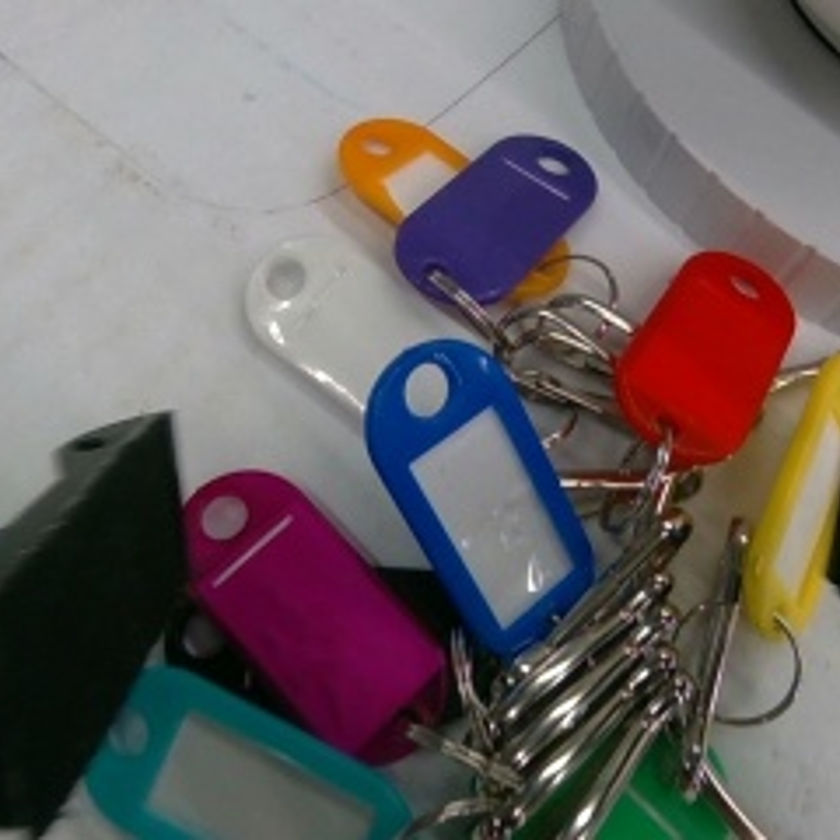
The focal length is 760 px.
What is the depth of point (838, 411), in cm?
11.3
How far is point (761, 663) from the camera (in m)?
0.113
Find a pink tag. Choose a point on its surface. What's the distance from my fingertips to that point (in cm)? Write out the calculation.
Where the fingertips would meet: at (486, 463), depth ≈ 11.2 cm
Pink tag: at (337, 645), depth ≈ 10.4 cm
Ahead = object depth − fingertip depth = 10.4 − 11.2 = -0.8 cm
Right of the fingertips ≈ -2.1 cm
Down from the fingertips ≈ 2.4 cm
Total distance = √(ahead² + right² + down²) = √((-0.8)² + (-2.1)² + 2.4²) = 3.3 cm
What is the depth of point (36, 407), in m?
0.121
